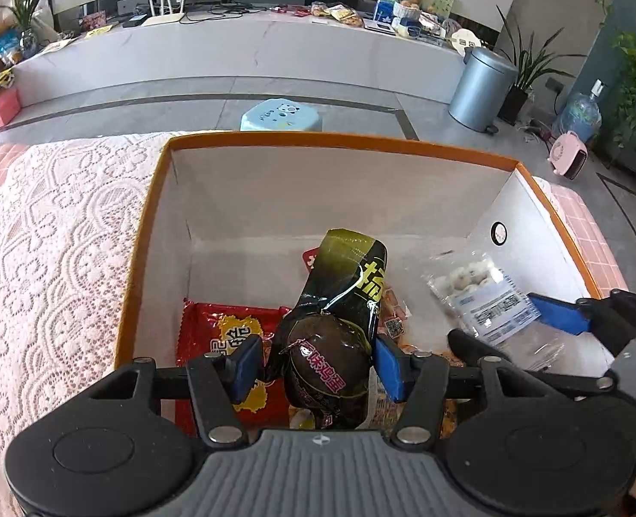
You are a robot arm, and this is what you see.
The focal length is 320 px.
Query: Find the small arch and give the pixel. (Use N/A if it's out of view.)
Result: N/A
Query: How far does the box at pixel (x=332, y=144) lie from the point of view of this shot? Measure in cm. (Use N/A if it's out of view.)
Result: I'd say 20.8 centimetres.
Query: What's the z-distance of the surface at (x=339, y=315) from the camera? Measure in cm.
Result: Its depth is about 14.4 centimetres.
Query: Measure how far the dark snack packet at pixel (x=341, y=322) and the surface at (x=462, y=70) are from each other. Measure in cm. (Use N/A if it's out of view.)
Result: Roughly 164.5 centimetres.
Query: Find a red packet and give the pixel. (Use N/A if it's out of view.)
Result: (x=216, y=326)
